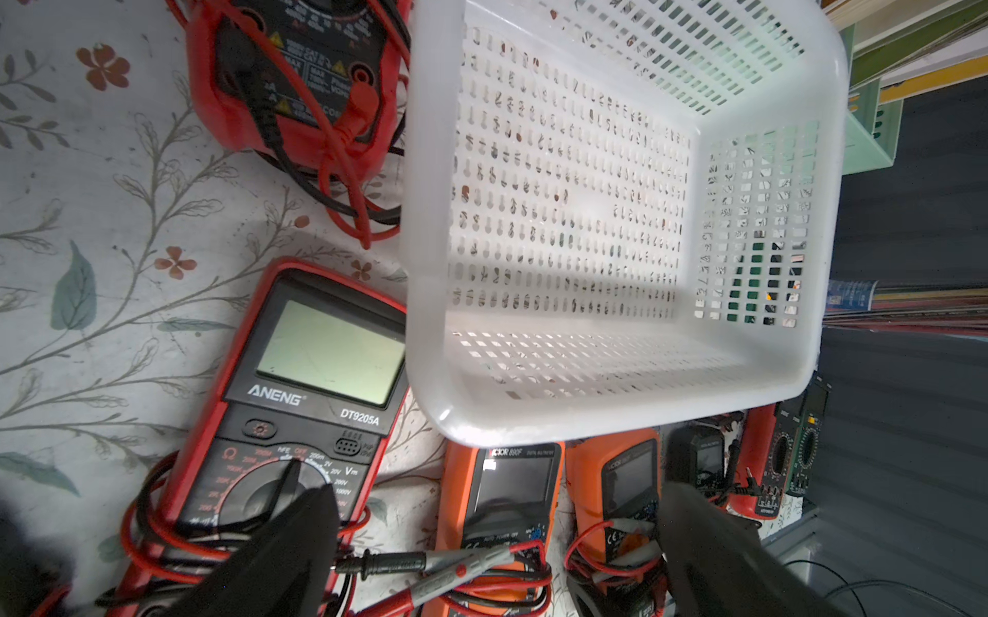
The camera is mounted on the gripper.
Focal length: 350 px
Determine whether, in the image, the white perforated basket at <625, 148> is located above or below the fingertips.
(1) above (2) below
1
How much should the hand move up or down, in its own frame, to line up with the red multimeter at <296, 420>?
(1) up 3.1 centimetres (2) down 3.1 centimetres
2
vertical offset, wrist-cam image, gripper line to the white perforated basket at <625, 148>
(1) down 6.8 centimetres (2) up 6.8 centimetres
2
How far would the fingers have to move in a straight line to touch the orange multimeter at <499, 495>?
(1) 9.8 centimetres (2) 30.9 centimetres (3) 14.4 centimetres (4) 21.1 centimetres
3
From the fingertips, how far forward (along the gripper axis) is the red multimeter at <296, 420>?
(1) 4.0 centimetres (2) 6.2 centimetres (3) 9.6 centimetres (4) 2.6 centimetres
2
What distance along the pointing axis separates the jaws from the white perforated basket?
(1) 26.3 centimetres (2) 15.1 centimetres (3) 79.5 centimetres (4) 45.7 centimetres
1
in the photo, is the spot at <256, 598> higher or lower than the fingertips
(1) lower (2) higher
1
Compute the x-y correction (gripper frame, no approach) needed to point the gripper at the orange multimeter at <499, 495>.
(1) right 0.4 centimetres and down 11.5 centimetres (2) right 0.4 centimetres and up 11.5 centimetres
1
